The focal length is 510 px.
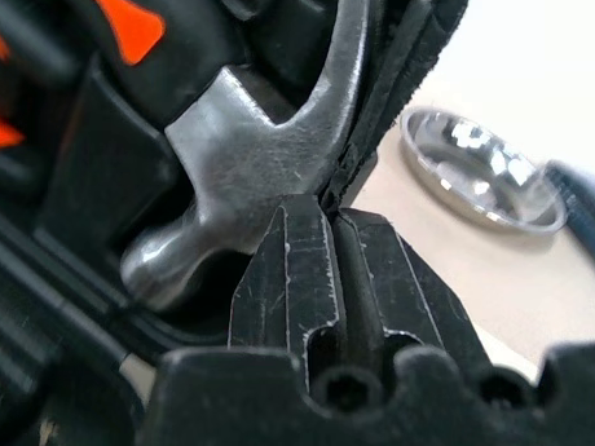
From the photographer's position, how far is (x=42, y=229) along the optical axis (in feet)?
0.502

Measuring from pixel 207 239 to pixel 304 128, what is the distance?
0.044m

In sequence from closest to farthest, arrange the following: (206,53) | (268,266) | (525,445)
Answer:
(525,445) < (268,266) < (206,53)

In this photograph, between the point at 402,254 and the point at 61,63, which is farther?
the point at 61,63

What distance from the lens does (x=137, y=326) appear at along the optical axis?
157 mm

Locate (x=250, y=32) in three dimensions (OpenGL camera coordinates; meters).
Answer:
(-0.010, 0.042, -0.111)

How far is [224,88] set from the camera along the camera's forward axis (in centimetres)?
11.1

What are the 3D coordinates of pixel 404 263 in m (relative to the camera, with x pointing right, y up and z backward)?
(0.016, -0.006, -0.078)

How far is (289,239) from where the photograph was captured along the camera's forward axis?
0.083 metres

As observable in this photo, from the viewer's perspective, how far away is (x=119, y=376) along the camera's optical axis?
151 millimetres

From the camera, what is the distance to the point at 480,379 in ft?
0.220

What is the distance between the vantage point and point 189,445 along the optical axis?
53mm

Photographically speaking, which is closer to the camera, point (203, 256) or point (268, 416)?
point (268, 416)

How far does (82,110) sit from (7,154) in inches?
1.37

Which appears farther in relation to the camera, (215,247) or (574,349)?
(215,247)

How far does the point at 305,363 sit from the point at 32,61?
0.355ft

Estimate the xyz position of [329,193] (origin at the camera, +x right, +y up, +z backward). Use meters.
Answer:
(0.007, 0.007, -0.114)

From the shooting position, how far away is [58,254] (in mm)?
155

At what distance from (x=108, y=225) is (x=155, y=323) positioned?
34mm

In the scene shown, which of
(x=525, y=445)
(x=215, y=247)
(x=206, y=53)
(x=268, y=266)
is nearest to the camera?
(x=525, y=445)

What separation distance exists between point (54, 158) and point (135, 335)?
0.057 metres

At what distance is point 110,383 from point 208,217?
0.197ft

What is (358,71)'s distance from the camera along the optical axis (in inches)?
3.96
